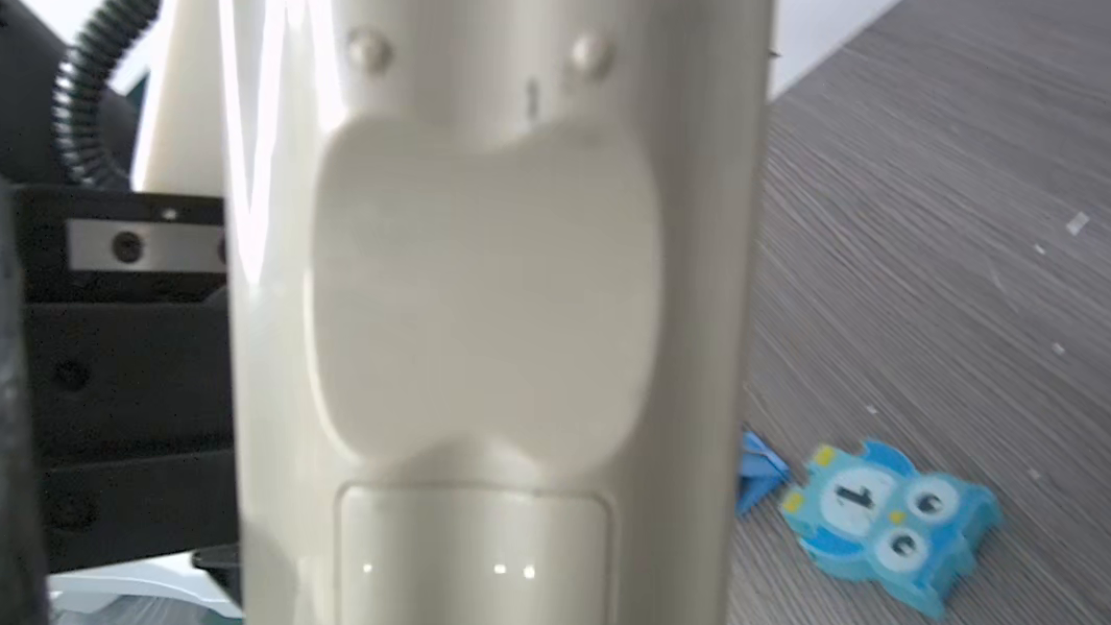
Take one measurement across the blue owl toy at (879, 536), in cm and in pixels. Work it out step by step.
Physical span ≈ 5.0 cm
Edges: (860, 580), (911, 463)
Span in the image = √((911 − 860)² + (580 − 463)²) = 128 px
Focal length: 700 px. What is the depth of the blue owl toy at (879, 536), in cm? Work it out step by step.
Depth = focal length × physical span / span in the image = 700 × 5.0 / 128 = 27.3 cm
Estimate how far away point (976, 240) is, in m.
0.351
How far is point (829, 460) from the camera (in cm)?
31.3
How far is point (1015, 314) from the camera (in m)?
0.317
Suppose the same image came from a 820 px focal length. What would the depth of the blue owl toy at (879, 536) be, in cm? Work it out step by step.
Depth = focal length × physical span / span in the image = 820 × 5.0 / 128 = 32.0 cm
